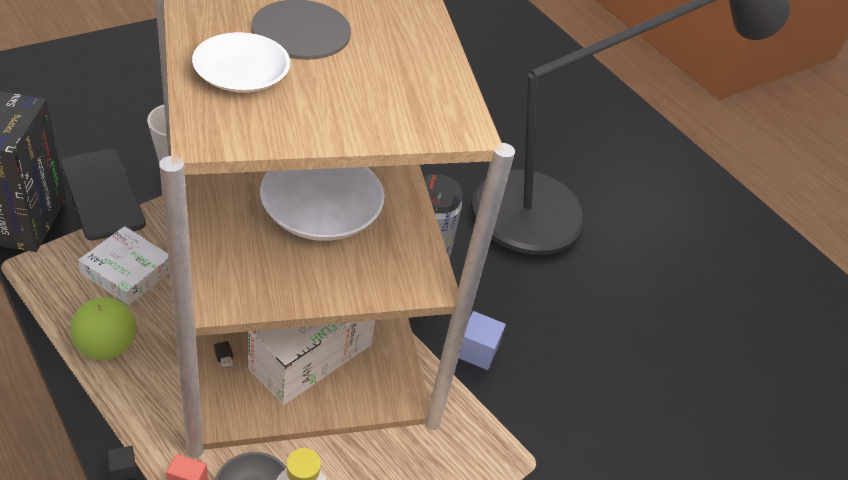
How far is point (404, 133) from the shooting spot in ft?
2.423

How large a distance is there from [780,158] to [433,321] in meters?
1.798

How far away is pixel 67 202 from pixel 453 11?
30.46 inches

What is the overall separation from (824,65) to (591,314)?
219.8 centimetres

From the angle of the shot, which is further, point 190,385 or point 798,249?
point 798,249

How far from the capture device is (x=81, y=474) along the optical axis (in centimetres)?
165.2

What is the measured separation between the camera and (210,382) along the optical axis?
1017mm

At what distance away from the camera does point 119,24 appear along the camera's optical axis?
2.603 metres

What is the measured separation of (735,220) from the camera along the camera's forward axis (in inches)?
53.15

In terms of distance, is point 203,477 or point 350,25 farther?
point 203,477

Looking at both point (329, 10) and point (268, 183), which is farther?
point (268, 183)

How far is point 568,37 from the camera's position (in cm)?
163.1

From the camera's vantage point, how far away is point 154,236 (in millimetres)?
1170

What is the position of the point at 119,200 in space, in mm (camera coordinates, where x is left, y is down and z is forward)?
(398, -52, 1193)

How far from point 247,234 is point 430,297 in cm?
19.4

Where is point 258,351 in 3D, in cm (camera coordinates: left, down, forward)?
(18.0, 12.1, 99.0)

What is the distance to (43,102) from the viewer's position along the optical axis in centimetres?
107.1
